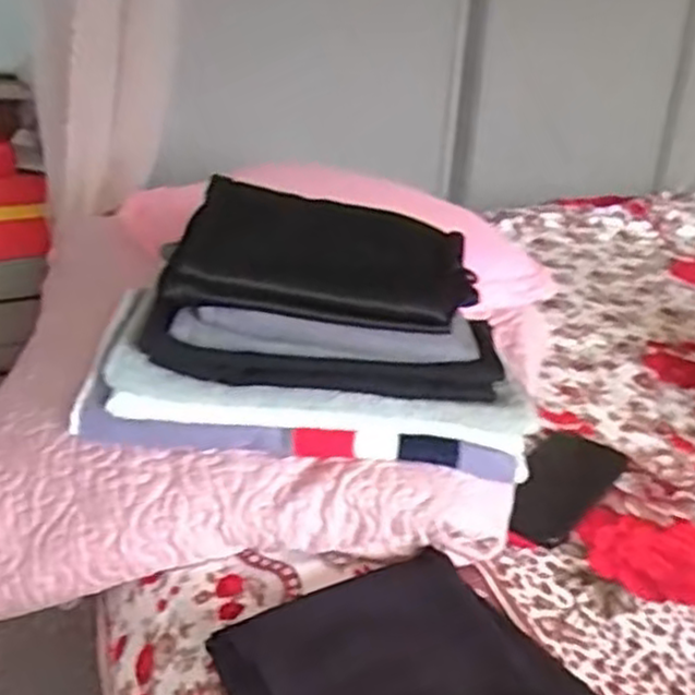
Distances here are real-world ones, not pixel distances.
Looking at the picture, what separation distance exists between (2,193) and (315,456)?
869 mm

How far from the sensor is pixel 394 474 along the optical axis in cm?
60.4

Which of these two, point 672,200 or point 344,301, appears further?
point 672,200

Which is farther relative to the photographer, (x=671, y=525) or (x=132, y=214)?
(x=132, y=214)

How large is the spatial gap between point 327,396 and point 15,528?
261 mm

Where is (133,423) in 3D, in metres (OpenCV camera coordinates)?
(-0.161, 0.057, 0.610)

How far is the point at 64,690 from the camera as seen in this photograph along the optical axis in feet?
3.482

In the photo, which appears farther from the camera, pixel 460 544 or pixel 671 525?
pixel 671 525

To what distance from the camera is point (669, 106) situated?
1787mm

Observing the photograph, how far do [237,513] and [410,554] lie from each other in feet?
0.448

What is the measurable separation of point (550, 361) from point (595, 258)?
14.32 inches

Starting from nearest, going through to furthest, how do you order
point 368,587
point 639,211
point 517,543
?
point 368,587 → point 517,543 → point 639,211

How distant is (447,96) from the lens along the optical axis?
1544mm

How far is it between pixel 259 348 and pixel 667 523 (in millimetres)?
379

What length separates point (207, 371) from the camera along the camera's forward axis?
608 millimetres

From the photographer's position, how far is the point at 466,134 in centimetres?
160.7

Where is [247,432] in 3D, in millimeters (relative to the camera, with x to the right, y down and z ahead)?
(-76, 65, 613)

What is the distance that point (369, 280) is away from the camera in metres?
0.642

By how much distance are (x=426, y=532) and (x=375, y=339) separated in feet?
0.487

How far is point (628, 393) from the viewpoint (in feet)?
2.856

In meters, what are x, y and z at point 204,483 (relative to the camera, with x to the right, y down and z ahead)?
(-0.107, 0.102, 0.604)

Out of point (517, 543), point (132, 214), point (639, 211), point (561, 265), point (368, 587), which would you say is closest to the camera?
point (368, 587)

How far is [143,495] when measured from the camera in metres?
0.606
